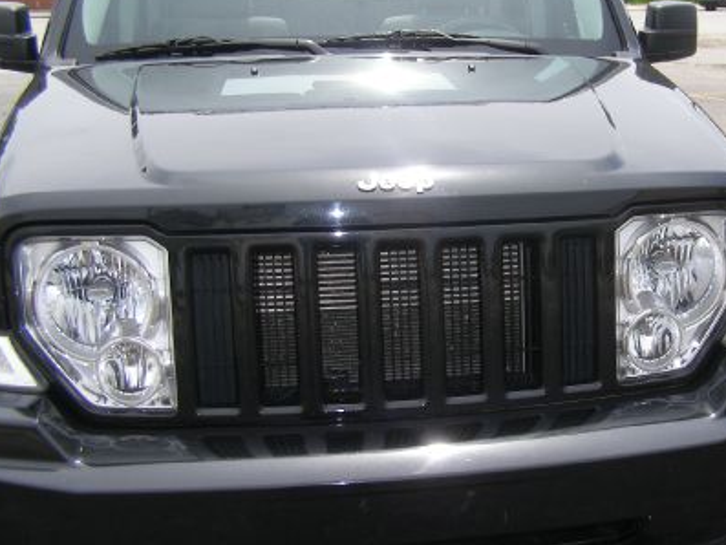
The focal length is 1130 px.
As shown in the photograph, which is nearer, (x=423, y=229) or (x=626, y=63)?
(x=423, y=229)

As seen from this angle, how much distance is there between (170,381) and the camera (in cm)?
227

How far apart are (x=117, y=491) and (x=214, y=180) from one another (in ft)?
2.07

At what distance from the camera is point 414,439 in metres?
2.24

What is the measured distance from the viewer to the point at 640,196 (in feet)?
7.69

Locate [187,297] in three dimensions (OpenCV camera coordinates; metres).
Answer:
(-0.35, 0.05, 2.24)

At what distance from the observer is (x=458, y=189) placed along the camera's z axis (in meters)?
2.25

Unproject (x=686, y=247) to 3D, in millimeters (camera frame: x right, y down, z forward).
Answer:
(692, -53, 2428)

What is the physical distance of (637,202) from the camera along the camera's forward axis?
7.69ft

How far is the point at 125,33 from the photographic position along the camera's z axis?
3519 millimetres

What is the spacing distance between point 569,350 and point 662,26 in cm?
188

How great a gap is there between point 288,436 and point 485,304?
0.48 m

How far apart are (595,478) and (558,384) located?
225 mm

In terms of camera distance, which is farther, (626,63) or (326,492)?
(626,63)

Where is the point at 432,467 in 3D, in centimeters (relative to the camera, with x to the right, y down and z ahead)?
(13, 37, 215)

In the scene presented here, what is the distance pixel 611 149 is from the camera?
248cm

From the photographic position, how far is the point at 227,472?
2122 mm

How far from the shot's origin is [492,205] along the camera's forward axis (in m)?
2.26

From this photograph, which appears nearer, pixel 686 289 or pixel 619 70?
pixel 686 289

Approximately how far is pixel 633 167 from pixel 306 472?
3.09 feet

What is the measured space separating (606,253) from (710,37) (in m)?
28.9
